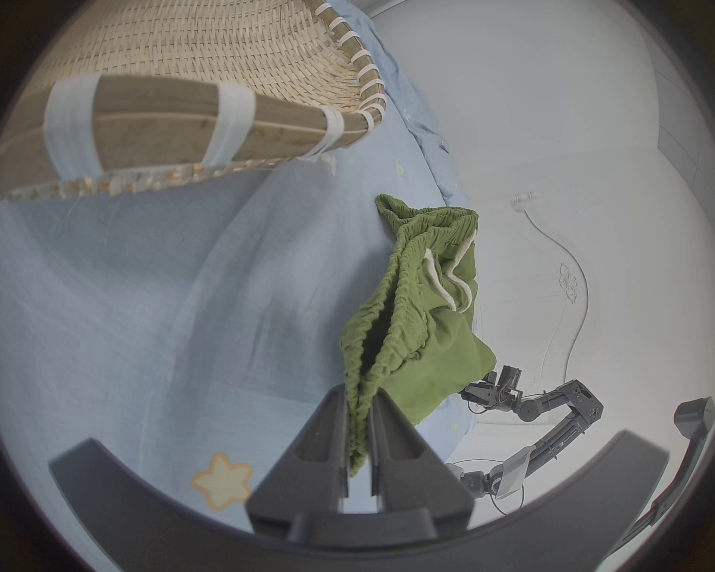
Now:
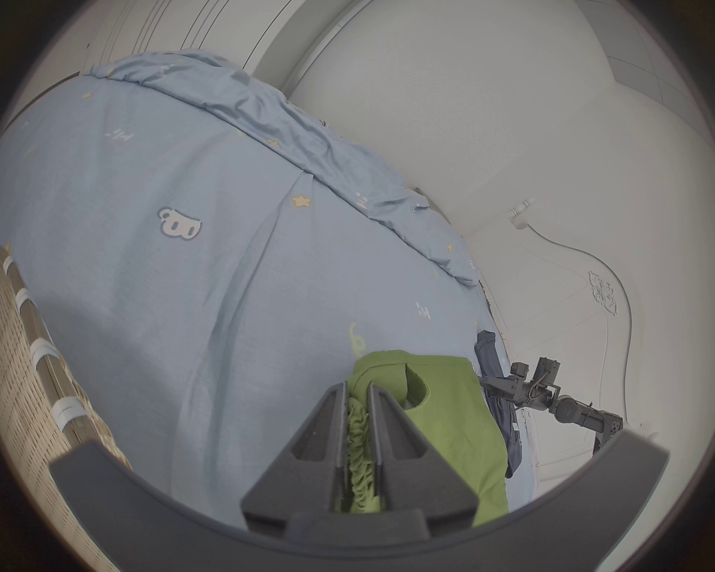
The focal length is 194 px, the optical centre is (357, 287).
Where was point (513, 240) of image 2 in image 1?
[507, 217]
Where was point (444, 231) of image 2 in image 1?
[455, 174]
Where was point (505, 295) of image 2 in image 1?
[485, 257]
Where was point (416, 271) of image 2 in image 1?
[428, 179]
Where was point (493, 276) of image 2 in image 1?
[481, 240]
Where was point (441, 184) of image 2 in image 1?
[463, 152]
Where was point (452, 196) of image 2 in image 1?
[468, 167]
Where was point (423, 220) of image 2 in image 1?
[442, 155]
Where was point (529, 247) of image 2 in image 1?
[519, 227]
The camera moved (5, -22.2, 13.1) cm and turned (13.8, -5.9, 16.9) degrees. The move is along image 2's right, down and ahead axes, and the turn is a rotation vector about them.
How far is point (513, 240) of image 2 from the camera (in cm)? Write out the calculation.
In image 1: (507, 217)
Lens distortion: too large to triangulate
Estimated depth ≈ 93.6 cm
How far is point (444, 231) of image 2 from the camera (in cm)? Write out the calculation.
In image 1: (455, 174)
Lens distortion: too large to triangulate
Estimated depth ≈ 65.7 cm
